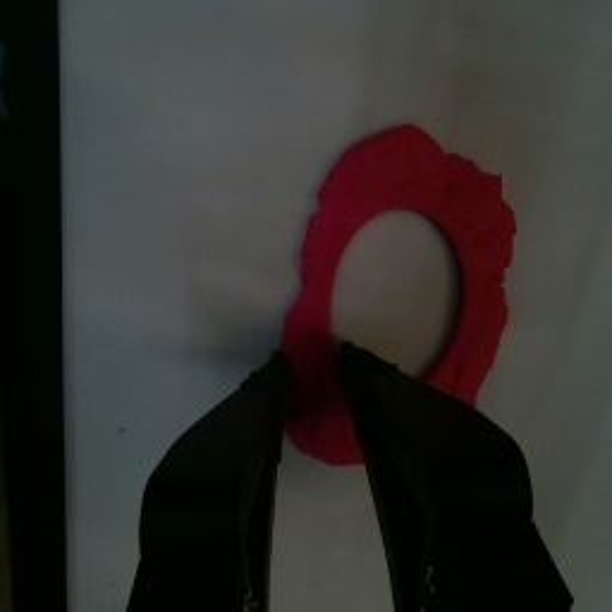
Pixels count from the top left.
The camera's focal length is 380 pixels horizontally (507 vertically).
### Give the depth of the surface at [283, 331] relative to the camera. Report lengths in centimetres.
14.3 cm

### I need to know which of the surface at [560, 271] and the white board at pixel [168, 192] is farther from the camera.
the surface at [560, 271]

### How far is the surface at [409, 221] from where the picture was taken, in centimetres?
14.1 cm

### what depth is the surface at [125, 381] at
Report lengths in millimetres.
143 mm

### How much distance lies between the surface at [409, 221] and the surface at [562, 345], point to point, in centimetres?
8.1 cm

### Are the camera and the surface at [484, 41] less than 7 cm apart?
no

